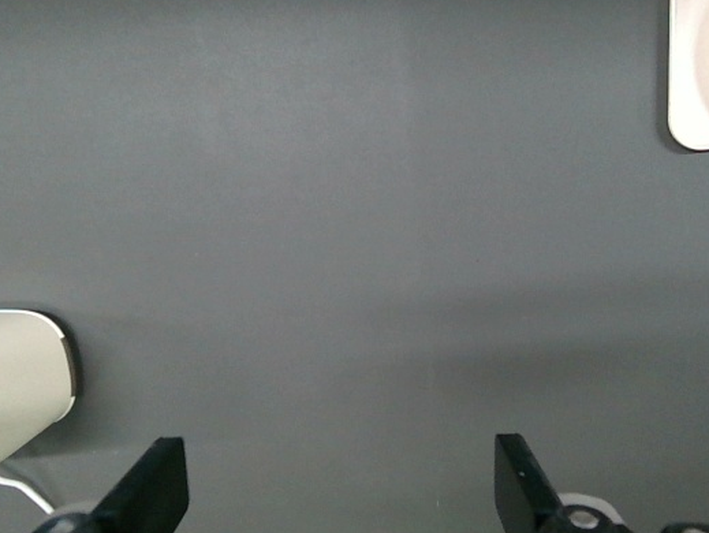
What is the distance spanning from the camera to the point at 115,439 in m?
0.630

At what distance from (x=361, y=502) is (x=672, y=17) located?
0.629m

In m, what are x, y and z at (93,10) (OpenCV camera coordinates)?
(-0.265, -0.260, 0.546)

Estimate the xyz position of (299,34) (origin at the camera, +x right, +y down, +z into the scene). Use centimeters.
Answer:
(-5.5, -23.6, 54.1)

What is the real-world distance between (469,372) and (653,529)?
0.305m

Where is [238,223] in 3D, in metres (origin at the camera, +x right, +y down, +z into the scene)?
(-0.125, -0.046, 0.578)

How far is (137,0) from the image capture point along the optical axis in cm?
54.3

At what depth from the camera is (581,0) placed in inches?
20.55

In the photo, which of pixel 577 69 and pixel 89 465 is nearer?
pixel 577 69

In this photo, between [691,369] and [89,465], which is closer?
[691,369]

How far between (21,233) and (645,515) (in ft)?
2.591

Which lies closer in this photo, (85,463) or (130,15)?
(130,15)

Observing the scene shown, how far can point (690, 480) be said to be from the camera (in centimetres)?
60.4

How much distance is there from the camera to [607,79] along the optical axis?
534mm

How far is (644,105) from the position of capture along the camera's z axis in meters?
0.537

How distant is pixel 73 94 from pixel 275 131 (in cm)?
21.4

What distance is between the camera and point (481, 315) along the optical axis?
22.95 inches

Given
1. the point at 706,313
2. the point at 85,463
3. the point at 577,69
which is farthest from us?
the point at 85,463

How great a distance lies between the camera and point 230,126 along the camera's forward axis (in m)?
0.560

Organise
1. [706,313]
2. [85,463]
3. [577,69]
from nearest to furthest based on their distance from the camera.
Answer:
[577,69]
[706,313]
[85,463]

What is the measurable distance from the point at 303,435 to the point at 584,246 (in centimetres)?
38.1

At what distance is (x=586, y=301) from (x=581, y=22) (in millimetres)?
292

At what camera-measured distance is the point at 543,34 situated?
52.9 centimetres
